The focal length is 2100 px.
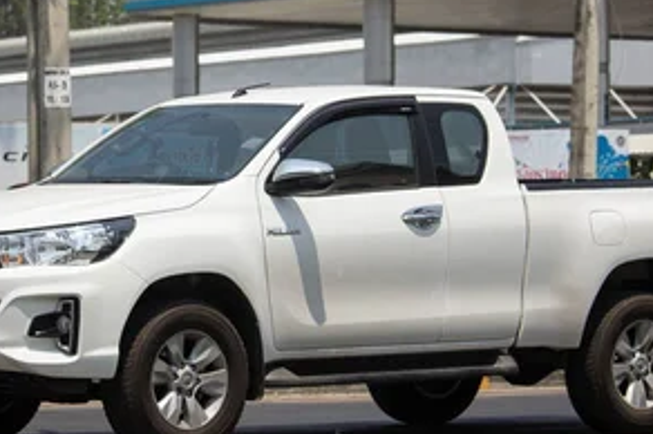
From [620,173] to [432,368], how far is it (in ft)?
65.8

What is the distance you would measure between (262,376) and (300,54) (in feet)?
180

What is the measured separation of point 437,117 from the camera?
12315 mm

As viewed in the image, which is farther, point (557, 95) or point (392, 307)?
point (557, 95)

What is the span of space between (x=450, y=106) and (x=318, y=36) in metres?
59.9

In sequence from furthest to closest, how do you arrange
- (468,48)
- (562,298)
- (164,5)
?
(468,48)
(164,5)
(562,298)

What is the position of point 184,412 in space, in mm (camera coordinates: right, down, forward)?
(-735, 1013, 10874)

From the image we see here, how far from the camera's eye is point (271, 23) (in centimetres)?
5521

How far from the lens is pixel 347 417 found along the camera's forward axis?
14657 millimetres

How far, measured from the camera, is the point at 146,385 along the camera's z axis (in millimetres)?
10642

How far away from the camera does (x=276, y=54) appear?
67.1 meters

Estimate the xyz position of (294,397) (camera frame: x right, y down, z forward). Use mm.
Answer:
(-264, 1466, 17126)

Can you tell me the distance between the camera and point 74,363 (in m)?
10.5

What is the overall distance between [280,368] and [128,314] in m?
1.15

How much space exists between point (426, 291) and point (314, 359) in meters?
0.79

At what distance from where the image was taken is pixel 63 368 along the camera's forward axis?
10.5 metres

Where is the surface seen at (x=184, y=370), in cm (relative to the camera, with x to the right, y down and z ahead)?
(-74, 79, 1087)

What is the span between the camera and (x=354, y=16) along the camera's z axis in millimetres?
53159

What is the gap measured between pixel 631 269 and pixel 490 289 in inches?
49.3

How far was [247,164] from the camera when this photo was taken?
1133 centimetres

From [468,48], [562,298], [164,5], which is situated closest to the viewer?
[562,298]

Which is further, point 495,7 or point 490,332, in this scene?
point 495,7

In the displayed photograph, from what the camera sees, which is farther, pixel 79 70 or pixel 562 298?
pixel 79 70
